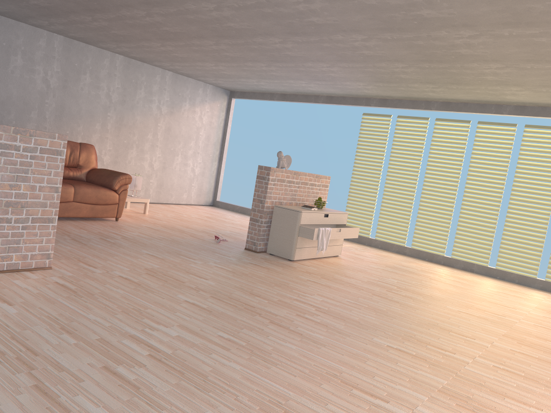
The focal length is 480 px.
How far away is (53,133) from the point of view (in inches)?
140

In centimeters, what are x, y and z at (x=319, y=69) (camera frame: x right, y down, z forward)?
(60, -187, 648)

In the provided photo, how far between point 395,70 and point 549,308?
328 centimetres

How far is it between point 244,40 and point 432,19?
2383 mm

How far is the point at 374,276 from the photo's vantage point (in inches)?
218

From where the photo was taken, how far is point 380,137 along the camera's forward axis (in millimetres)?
8031

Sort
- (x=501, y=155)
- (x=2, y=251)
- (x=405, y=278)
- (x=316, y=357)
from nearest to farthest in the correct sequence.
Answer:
(x=316, y=357) → (x=2, y=251) → (x=405, y=278) → (x=501, y=155)

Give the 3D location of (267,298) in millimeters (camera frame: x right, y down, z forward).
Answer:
(-69, 756, 3931)

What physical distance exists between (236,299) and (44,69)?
524 centimetres

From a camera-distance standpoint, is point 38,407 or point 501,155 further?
point 501,155

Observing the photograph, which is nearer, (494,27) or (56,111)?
(494,27)

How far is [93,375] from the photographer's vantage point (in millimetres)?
2203

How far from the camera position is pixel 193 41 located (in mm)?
6058

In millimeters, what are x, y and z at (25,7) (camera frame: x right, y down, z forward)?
(-3003, -2396, 5734)

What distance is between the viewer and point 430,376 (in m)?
2.84

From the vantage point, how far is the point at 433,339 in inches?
141

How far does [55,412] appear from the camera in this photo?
6.10ft

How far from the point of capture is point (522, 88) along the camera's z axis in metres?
5.74

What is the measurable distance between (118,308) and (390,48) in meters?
3.67

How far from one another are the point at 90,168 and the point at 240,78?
119 inches

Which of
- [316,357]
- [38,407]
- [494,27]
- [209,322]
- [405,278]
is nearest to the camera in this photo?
[38,407]

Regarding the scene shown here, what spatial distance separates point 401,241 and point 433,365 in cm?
486
